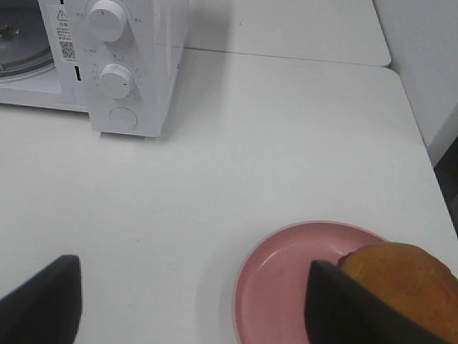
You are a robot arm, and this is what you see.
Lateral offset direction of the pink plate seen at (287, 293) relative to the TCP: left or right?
The pink plate seen at (287, 293)? right.
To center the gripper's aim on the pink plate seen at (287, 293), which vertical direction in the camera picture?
Move down in the image.
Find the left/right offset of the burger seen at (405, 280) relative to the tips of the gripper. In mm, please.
Close to 171 mm to the right.
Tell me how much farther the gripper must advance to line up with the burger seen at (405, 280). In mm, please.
It's 176 mm.
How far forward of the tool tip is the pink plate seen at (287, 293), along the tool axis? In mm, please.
About 242 mm.
